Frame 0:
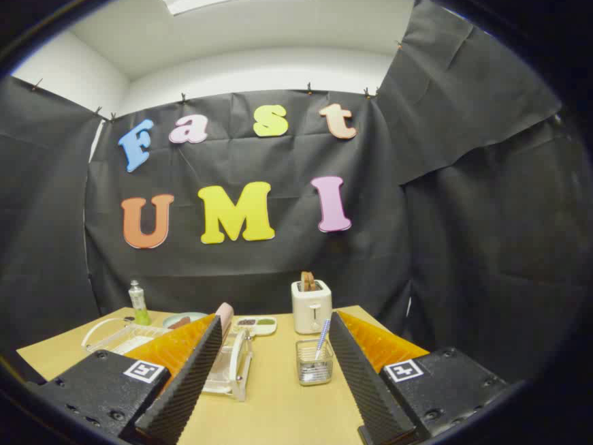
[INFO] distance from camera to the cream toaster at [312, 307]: 63.7 centimetres
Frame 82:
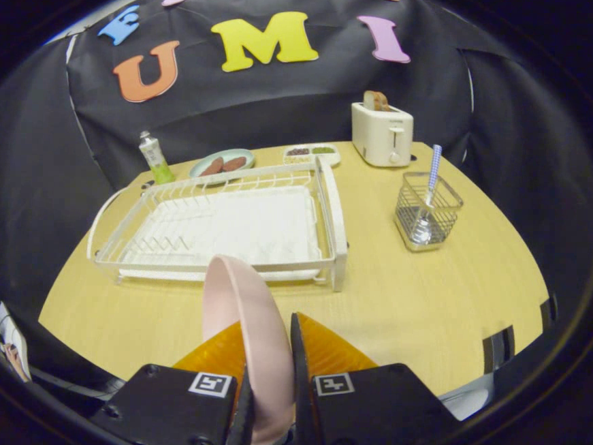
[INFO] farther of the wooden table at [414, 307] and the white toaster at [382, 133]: the white toaster
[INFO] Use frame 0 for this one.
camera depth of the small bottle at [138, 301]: 61.9 centimetres
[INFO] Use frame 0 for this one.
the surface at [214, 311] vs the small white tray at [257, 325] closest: the small white tray at [257, 325]
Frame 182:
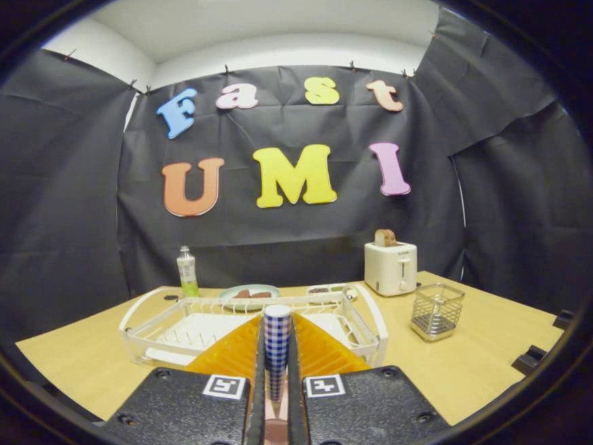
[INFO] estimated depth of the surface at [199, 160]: 93.4 centimetres
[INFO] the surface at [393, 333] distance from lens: 34.6 centimetres
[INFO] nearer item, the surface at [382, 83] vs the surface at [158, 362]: the surface at [158, 362]
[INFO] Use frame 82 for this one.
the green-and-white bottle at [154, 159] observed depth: 52.0 centimetres
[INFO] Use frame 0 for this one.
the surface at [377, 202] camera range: 110.2 centimetres
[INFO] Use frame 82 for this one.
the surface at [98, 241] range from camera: 42.8 centimetres
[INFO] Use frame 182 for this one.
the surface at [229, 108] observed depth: 96.6 centimetres
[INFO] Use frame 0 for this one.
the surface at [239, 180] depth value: 102.9 centimetres
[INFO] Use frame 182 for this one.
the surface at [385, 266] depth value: 60.0 centimetres
